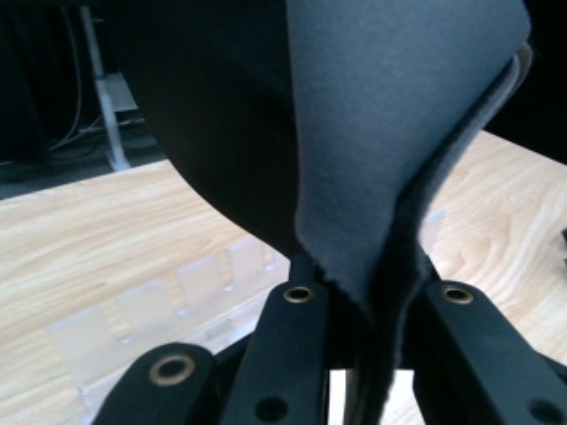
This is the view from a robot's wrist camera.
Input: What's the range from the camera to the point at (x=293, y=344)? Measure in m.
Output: 0.061m
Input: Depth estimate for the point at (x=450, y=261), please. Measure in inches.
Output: 16.9in
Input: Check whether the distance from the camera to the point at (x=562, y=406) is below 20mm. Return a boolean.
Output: False
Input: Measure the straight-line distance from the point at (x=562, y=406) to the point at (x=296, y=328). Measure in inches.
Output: 1.5in
